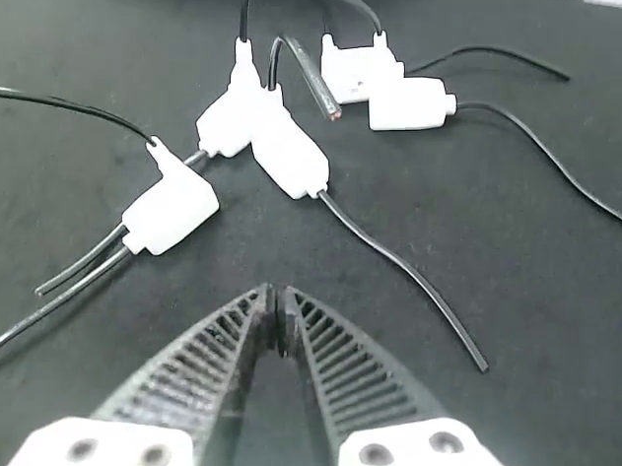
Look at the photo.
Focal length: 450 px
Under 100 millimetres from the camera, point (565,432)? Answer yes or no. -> No.
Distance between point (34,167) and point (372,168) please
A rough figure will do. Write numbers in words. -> Two hundred fourteen millimetres.
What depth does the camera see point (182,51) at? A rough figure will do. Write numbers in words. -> Three hundred thirty-five millimetres.
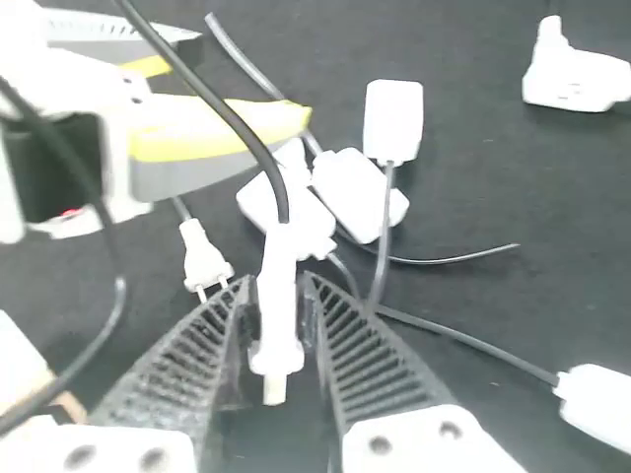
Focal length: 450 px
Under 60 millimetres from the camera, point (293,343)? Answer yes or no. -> No.
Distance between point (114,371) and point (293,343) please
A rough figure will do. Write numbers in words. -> One hundred forty-two millimetres.
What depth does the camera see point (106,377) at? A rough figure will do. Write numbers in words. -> Two hundred twenty-four millimetres.
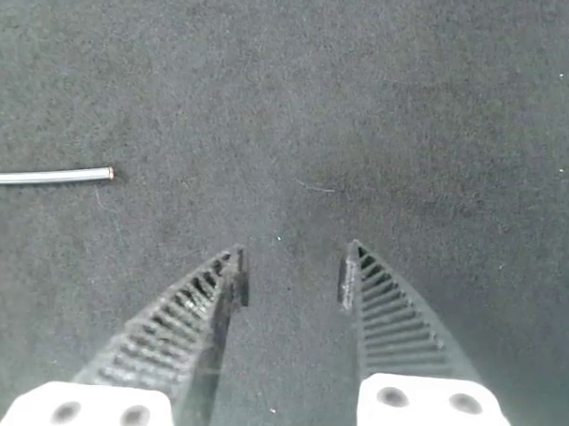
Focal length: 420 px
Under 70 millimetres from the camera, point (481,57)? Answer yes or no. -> No.
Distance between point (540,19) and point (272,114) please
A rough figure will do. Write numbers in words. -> One hundred thirteen millimetres.
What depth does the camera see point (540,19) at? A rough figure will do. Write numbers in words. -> One hundred sixty-eight millimetres.
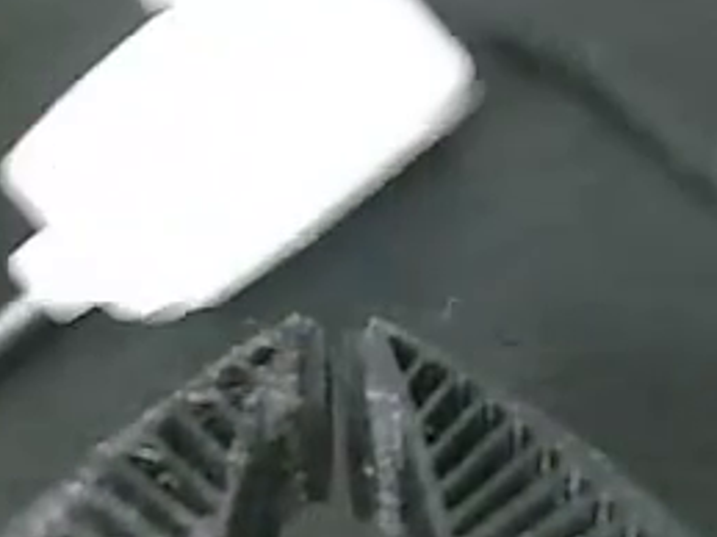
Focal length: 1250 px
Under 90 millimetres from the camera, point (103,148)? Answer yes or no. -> No.
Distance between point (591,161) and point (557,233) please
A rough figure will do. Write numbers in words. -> Eleven millimetres.
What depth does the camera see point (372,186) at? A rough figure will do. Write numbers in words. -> One hundred sixty-eight millimetres.
